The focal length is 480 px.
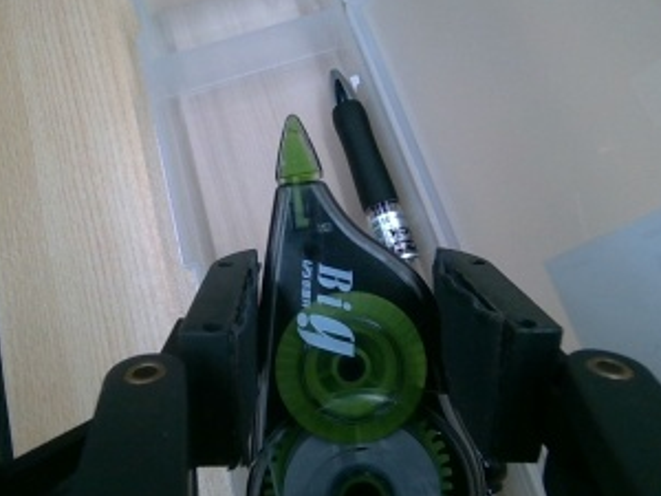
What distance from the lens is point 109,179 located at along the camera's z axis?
166mm

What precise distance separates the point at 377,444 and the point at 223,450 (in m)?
0.027

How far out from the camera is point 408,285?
9.1 centimetres

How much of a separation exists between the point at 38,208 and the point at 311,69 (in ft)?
0.360

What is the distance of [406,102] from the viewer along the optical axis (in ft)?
0.560

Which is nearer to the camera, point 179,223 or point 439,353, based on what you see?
point 439,353

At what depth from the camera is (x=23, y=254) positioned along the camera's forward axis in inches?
6.25

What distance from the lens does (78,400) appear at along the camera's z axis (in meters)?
0.144

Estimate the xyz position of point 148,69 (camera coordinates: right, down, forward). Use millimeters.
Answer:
(-69, -68, 178)

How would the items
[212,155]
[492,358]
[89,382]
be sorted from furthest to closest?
[212,155] > [89,382] > [492,358]

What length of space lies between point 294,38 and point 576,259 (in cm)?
12.5

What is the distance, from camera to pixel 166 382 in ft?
0.207

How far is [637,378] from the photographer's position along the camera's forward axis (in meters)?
0.066

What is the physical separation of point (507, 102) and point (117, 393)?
0.157 m

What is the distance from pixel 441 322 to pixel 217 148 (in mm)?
110

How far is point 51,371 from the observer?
14.7 centimetres

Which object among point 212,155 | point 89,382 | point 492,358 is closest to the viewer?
point 492,358

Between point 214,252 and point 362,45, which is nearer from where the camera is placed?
point 214,252

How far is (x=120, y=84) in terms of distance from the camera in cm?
17.7

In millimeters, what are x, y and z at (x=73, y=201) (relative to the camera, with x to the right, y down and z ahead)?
(-90, -16, 164)

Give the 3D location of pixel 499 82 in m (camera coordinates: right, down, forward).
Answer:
(0.059, -0.058, 0.172)

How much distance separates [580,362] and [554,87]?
132 millimetres
